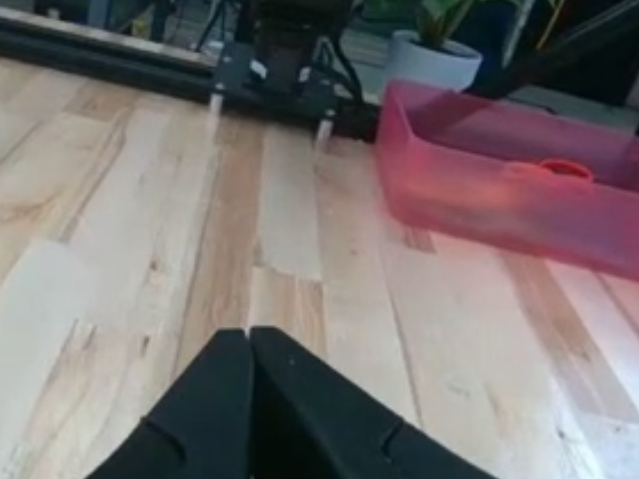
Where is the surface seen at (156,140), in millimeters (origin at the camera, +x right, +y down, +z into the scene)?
(-143, -87, 640)

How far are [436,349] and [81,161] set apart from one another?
29.9 cm

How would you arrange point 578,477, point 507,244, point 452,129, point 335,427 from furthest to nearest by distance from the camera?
point 452,129 > point 507,244 > point 578,477 > point 335,427

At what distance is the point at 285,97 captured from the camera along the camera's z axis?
75.6cm

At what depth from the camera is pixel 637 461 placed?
1.388 ft

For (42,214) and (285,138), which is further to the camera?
(285,138)

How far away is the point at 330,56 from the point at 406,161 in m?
0.227

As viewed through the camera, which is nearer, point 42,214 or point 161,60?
point 42,214

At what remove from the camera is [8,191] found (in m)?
0.485

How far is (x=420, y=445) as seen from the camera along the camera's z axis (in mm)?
73

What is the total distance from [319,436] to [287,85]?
69.3 centimetres

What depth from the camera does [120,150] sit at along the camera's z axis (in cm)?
59.8

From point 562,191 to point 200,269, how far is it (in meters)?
0.291

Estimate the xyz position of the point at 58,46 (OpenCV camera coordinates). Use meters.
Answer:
(-0.281, -0.208, 0.765)

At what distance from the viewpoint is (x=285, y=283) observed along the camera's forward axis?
0.479 m

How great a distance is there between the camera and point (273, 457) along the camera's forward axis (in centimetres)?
8.6

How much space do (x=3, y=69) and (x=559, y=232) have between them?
0.528 metres

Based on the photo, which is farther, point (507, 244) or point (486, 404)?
point (507, 244)

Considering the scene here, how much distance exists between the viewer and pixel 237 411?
7.7 cm

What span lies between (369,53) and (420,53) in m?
0.055

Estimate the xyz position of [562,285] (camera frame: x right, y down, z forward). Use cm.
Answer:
(17.8, 3.4, 59.5)

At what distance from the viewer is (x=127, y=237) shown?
475 mm

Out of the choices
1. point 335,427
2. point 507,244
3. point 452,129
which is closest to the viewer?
point 335,427
